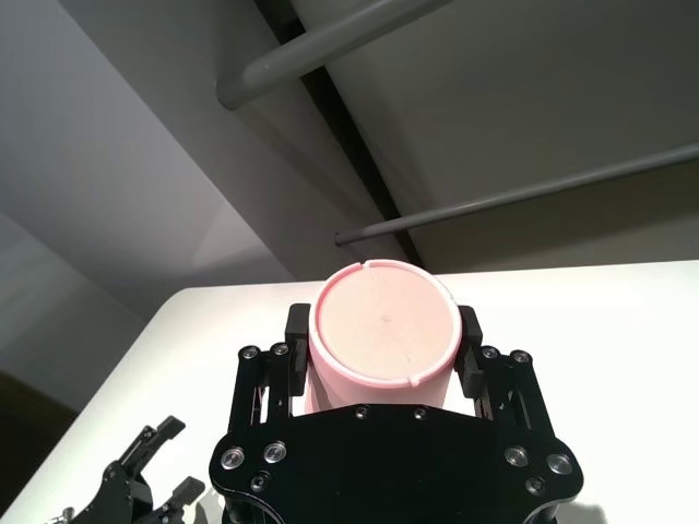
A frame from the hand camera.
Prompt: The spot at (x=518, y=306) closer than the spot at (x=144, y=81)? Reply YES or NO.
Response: YES

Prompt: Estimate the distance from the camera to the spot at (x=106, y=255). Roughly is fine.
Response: Maybe 866 mm.

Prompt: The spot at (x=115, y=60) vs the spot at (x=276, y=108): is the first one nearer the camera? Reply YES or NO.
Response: YES

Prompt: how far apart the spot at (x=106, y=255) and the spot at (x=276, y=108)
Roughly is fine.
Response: 455 mm

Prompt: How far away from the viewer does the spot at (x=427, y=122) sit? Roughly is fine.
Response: 863 mm or so.

